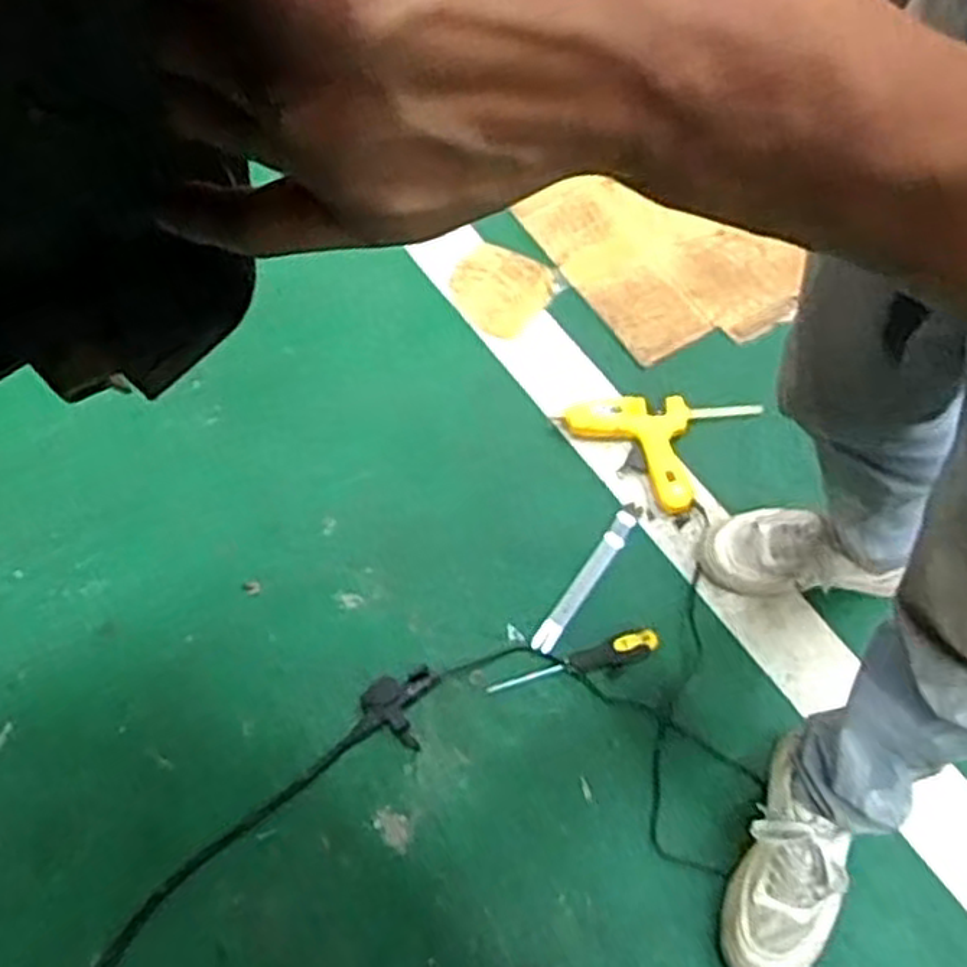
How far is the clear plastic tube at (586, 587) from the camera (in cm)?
124.2
